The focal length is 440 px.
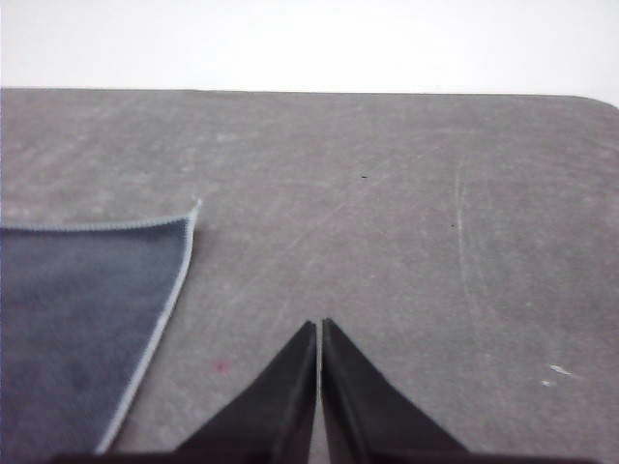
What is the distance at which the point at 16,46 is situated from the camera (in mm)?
667

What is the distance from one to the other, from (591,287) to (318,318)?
0.19m

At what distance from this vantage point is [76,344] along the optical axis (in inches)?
10.45

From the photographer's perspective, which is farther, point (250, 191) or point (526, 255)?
point (250, 191)

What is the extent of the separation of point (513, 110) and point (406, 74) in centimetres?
16.2

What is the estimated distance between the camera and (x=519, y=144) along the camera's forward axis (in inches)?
20.43

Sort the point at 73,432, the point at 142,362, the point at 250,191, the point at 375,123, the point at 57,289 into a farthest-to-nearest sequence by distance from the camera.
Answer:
1. the point at 375,123
2. the point at 250,191
3. the point at 57,289
4. the point at 142,362
5. the point at 73,432

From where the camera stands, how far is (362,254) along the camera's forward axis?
34.1cm

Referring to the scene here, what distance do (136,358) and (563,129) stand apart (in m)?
0.56

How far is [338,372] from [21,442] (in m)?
0.20

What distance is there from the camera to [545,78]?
25.80 inches

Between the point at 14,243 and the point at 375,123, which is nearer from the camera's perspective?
the point at 14,243

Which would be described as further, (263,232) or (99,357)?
(263,232)

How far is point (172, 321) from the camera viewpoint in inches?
11.10

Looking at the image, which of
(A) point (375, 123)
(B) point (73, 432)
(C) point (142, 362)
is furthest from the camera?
(A) point (375, 123)

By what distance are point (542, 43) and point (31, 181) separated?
67.2 centimetres

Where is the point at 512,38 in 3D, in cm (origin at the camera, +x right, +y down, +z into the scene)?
(27.7, -27.5, 62.7)

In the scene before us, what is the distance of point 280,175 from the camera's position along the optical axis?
455mm

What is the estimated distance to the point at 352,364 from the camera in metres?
0.10

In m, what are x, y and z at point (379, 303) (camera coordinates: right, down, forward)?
(0.042, 0.049, 0.296)

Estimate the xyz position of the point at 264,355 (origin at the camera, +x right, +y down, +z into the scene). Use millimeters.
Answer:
(-32, 74, 259)

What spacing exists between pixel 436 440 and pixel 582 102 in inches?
28.60

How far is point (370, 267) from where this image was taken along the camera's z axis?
0.33 m
